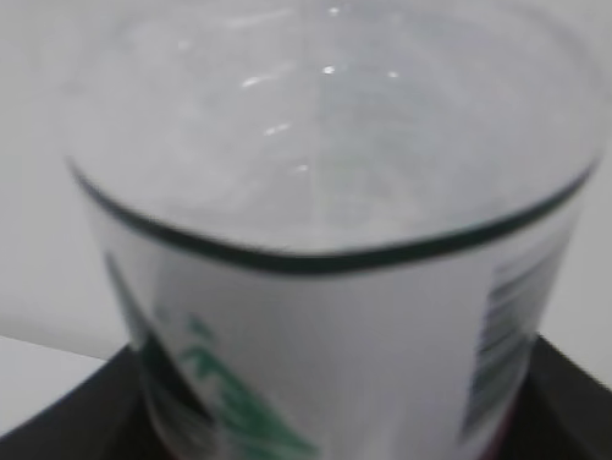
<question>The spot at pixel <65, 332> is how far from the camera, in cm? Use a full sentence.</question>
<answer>The distance between the lens and the spot at pixel <65, 332> is 46.8 cm.</answer>
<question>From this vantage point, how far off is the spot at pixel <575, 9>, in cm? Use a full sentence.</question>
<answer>The camera is separated from the spot at pixel <575, 9> by 32.2 cm.</answer>
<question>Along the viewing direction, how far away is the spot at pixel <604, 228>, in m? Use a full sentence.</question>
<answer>Seen from the camera, the spot at pixel <604, 228> lies at a depth of 0.363 m.</answer>
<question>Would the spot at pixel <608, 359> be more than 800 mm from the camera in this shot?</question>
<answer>No</answer>
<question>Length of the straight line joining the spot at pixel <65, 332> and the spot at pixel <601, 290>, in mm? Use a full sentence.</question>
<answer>A straight line from the spot at pixel <65, 332> to the spot at pixel <601, 290> would be 381 mm long.</answer>
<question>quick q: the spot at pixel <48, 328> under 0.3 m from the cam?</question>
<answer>No</answer>
